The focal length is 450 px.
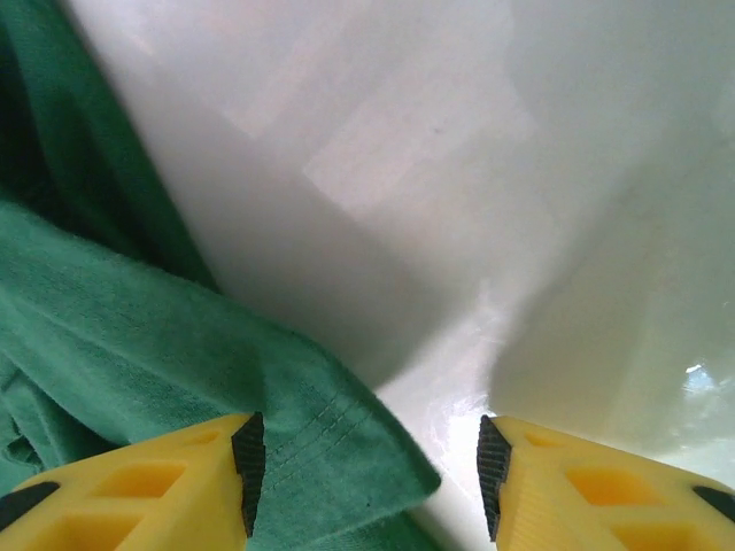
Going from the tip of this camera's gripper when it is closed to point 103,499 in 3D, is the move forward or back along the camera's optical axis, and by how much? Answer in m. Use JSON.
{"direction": "back", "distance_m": 0.035}

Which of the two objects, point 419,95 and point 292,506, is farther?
point 292,506

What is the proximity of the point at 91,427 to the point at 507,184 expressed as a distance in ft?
0.445

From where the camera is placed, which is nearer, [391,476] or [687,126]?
[687,126]

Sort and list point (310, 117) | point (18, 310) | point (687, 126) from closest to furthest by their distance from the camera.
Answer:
point (687, 126), point (310, 117), point (18, 310)

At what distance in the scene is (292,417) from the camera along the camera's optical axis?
0.090 metres

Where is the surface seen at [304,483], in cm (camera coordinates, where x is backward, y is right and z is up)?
(-9.6, -1.3, -4.4)

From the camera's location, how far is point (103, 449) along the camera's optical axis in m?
0.141

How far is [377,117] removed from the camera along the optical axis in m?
0.079

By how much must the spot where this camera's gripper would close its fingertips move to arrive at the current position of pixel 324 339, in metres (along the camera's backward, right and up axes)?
(-0.013, -0.011, 0.019)

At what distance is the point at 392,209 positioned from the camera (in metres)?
0.085

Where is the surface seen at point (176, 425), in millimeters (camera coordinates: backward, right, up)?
(-106, -45, -36)

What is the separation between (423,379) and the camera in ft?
0.328

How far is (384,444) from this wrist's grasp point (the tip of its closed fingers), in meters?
0.013

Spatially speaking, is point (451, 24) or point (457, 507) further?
point (457, 507)

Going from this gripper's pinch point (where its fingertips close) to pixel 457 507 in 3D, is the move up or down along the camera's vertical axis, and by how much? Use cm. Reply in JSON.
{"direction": "down", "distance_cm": 2.6}

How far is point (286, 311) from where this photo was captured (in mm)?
108

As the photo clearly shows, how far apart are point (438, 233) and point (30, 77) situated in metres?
0.093

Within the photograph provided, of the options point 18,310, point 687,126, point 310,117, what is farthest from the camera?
point 18,310

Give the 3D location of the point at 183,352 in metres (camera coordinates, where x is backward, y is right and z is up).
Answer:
(-0.087, -0.035, -0.015)

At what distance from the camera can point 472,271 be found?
8.4 centimetres

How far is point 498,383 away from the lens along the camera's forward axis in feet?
0.303

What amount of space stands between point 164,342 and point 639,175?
8.6cm

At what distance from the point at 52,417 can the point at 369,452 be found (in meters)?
0.112

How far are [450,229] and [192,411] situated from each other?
7.1 centimetres

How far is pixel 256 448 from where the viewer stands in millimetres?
90

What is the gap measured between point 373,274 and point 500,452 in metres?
0.041
